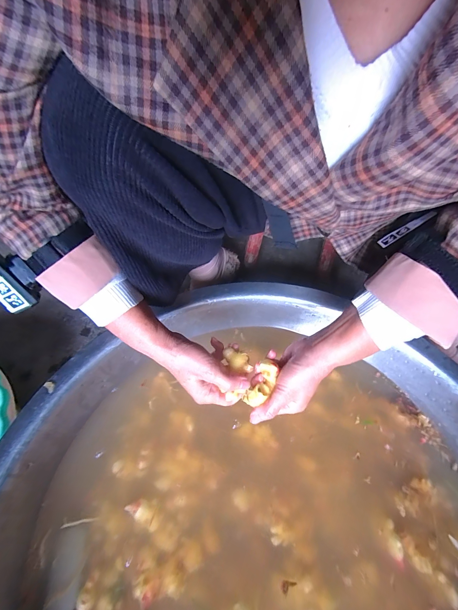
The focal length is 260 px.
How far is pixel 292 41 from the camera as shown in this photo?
12.3cm

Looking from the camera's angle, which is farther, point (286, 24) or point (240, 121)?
point (240, 121)

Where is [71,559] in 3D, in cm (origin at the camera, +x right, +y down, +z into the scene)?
(-19.5, 31.4, 32.5)

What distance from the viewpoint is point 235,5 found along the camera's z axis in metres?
0.118

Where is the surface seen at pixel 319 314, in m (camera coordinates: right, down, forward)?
(0.147, 0.016, 0.431)

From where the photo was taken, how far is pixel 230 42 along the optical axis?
130mm

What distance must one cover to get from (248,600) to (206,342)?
1.086 feet

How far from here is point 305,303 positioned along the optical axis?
42.4cm

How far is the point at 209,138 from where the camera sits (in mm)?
158

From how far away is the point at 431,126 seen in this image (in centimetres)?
12.3

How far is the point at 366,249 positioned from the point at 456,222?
0.552 ft

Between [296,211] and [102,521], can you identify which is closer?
[296,211]

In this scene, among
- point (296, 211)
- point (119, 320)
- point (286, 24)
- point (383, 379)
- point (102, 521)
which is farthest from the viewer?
point (383, 379)

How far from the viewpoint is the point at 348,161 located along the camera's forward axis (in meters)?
0.168

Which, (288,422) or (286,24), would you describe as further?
(288,422)

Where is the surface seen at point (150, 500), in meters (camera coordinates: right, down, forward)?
(-0.107, 0.266, 0.358)

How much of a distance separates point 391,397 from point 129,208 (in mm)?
458

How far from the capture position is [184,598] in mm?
303

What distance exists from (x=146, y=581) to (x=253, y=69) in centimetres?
49.1

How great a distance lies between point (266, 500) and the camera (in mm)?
363

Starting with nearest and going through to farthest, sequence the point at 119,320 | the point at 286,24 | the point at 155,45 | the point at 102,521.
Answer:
1. the point at 286,24
2. the point at 155,45
3. the point at 119,320
4. the point at 102,521

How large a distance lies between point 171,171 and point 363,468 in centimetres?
45.6

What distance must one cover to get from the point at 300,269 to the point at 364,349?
1.358 feet
